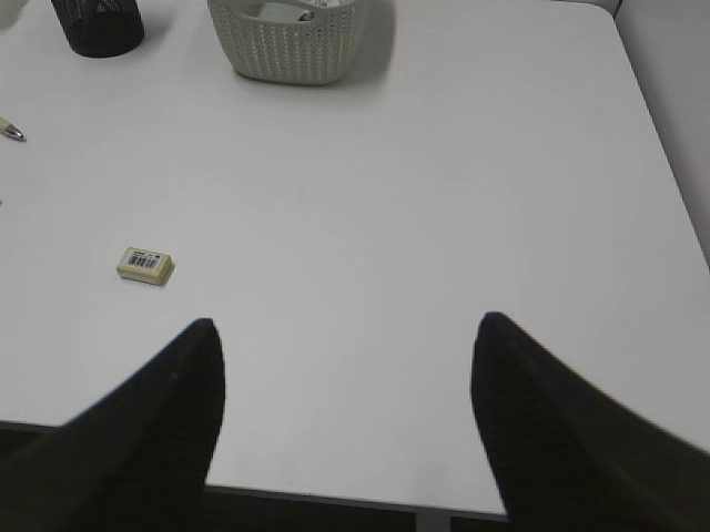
Report the point-to-point distance between point x=119, y=68 and point x=31, y=466. (in centimetres)
56.0 centimeters
Report the point-to-point distance between point x=148, y=418 and point x=259, y=227. (in centimetres)
35.5 centimeters
Report the point-to-point distance between point x=224, y=266 and point x=568, y=469. (in centimetres)
35.4 centimeters
Distance from camera to point x=31, y=466: does it exceed 3 centimeters? (Y/N)
Y
i need the depth for point x=148, y=418
(in centimetres)
8.0 centimeters
Give me the range from the camera to point x=224, y=266. (in centimetres)
40.6 centimeters
Relative to the camera, is point x=259, y=227 farther off than point x=119, y=68? (Y/N)
N
distance from camera to point x=568, y=469? (in centimetres)
7.7 centimeters
